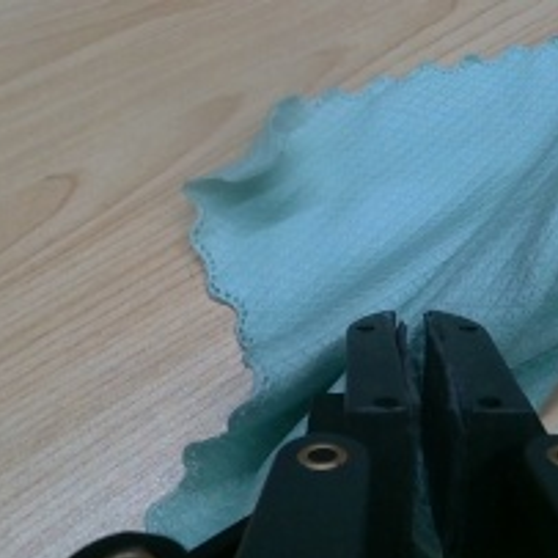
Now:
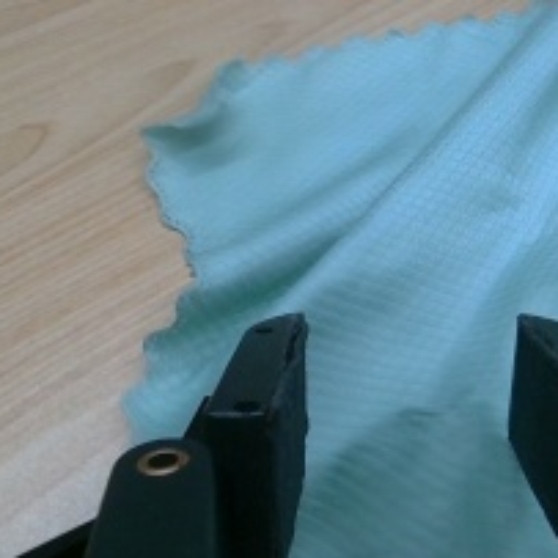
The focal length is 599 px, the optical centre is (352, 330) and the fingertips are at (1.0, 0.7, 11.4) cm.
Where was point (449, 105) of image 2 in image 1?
[540, 143]
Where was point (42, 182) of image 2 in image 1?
[70, 245]
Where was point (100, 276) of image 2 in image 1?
[136, 363]
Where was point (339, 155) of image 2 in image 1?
[414, 207]
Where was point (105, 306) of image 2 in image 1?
[142, 403]
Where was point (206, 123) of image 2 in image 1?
[258, 174]
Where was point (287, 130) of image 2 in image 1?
[351, 177]
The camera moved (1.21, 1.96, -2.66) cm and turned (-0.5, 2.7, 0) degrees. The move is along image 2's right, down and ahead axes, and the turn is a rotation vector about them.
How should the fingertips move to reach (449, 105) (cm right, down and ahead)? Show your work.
Same point in image 1: (540, 143)
Lens distortion: small
With the camera's turn undone = (540, 143) rotated by (0.5, -2.7, 0) degrees = (510, 140)
Shift in x = 510 - 449 = 61 px
Pixels from centre = 510 - 352 = 158 px
Depth = (focal length * move right - pixels from centre * move ahead) / shift = (599 * 1.21 - 158 * (-2.66)) / 61 = (724.79 - (-420.28)) / 61 = 1145.07 / 61 = 18.8 cm
Right of the camera = (x - centre x) * depth / focal length = (449 - 352) * 18.8 / 599 = 3.0 cm
Down from the camera = (y - centre y) * depth / focal length = (105 - 330) * 18.8 / 599 = -7.1 cm
Offset = (right, down, depth) - fingertips = (3.0, -7.1, 18.8) - (1.0, 0.7, 11.4) = (2.0, -7.8, 7.4) cm
Between the fingers? no
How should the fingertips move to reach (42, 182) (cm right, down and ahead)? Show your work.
Same point in image 1: (70, 245)
Lens distortion: small
With the camera's turn undone = (70, 245) rotated by (0.5, -2.7, 0) degrees = (34, 238)
Shift in y = 238 - 182 = 56 px
Pixels from centre = 238 - 330 = -92 px
Depth = (focal length * move down - pixels from centre * move ahead) / shift = (599 * 1.96 - (-92) * (-2.66)) / 56 = (1174.04 - 244.72) / 56 = 929.32 / 56 = 16.6 cm
Right of the camera = (x - centre x) * depth / focal length = (42 - 352) * 16.6 / 599 = -8.6 cm
Down from the camera = (y - centre y) * depth / focal length = (182 - 330) * 16.6 / 599 = -4.1 cm
Offset = (right, down, depth) - fingertips = (-8.6, -4.1, 16.6) - (1.0, 0.7, 11.4) = (-9.6, -4.8, 5.2) cm
Between the fingers? no
